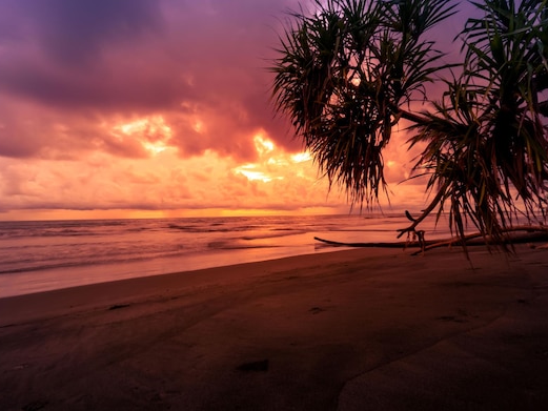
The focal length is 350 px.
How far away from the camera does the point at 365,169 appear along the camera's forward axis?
424cm

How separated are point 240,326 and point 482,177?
2.97 metres

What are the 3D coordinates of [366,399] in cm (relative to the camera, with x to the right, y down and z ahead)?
(58, 122, 219)

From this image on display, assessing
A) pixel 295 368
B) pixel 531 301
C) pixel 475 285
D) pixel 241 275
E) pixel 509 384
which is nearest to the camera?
pixel 509 384

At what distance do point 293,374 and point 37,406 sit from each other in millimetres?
1889

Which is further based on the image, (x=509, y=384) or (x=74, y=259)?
(x=74, y=259)

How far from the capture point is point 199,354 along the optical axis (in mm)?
3274

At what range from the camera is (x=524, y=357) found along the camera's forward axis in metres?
2.51

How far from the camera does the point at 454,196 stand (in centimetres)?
350

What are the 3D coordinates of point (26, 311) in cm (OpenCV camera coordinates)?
(-465, 201, 690)

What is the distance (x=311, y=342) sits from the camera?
3287 millimetres

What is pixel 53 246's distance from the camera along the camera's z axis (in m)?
23.4

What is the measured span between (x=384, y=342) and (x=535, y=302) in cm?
207

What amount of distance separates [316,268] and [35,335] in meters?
6.30

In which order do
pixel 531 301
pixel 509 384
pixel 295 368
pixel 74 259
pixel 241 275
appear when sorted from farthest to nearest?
pixel 74 259 → pixel 241 275 → pixel 531 301 → pixel 295 368 → pixel 509 384

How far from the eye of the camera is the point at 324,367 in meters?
2.71

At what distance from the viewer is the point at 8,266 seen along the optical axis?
15.0 meters

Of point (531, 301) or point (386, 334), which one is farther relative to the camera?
point (531, 301)

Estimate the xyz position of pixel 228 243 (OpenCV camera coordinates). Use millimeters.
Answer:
(-2890, 2450, 22991)

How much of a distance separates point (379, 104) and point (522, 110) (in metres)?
1.48

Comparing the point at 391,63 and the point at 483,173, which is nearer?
the point at 483,173

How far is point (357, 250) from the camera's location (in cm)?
1426

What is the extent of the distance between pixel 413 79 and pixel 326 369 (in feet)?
11.1
